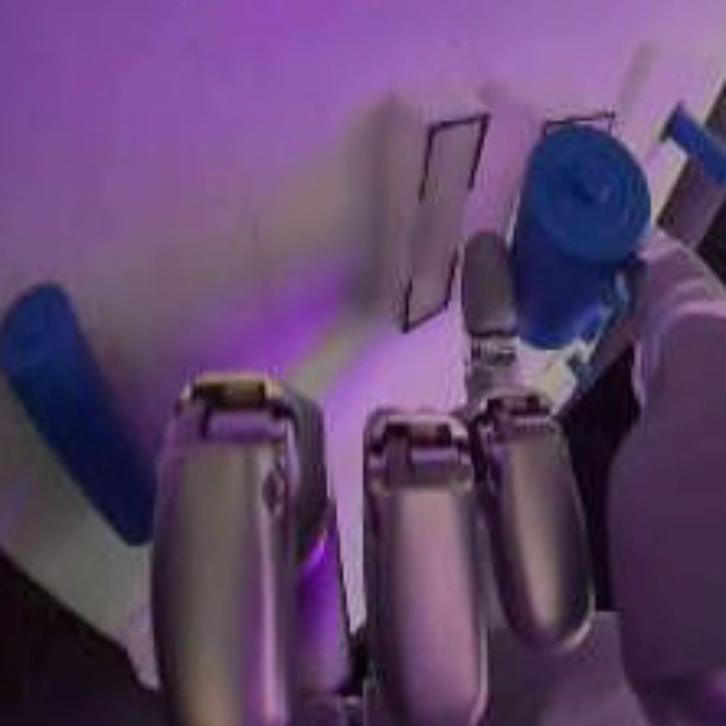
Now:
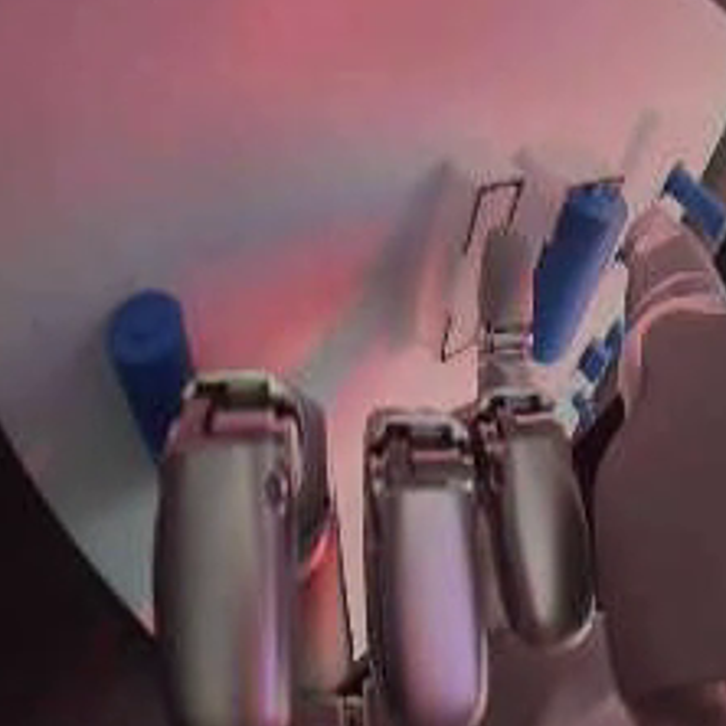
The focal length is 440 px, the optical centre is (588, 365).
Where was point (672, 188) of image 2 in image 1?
[673, 130]
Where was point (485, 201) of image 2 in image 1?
[442, 139]
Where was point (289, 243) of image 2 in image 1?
[206, 208]
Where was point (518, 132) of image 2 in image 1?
[486, 61]
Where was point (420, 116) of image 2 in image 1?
[357, 43]
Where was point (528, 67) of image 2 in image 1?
out of view
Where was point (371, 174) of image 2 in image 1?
[300, 118]
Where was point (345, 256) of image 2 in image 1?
[277, 217]
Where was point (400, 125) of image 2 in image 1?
[332, 57]
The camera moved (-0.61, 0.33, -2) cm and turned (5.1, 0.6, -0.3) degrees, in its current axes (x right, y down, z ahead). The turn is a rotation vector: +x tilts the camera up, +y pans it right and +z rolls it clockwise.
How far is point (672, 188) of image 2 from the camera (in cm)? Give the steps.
Same point in image 1: (673, 130)
Lens distortion: too large to triangulate
Depth ≈ 25.1 cm
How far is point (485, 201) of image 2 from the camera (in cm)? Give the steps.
Same point in image 1: (442, 139)
Lens distortion: too large to triangulate
Depth ≈ 11.5 cm
